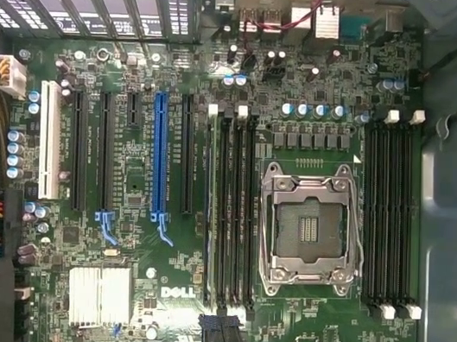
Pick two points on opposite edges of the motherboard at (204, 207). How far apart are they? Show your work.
True span ≈ 30.6 cm
Endpoints: (24, 212), (417, 203)
Span in the image = √((417 − 24)² + (212 − 203)²) = 393 px
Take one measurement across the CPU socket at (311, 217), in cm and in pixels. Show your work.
True span ≈ 8.4 cm
Endpoints: (311, 176), (311, 284)
Span in the image = 284 − 176 = 108 px
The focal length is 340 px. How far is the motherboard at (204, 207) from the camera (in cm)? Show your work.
Distance from the camera = focal length × true span ÷ span in the image = 340 × 30.6 ÷ 393 = 26.5 cm
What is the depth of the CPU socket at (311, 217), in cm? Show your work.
Distance from the camera = focal length × true span ÷ span in the image = 340 × 8.4 ÷ 108 = 26.4 cm
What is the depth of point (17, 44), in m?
0.260
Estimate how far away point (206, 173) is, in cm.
26.5
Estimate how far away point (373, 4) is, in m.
0.241
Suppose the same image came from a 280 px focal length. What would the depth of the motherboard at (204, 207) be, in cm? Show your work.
Distance from the camera = focal length × true span ÷ span in the image = 280 × 30.6 ÷ 393 = 21.8 cm
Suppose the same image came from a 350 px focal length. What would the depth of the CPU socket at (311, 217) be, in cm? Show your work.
Distance from the camera = focal length × true span ÷ span in the image = 350 × 8.4 ÷ 108 = 27.2 cm
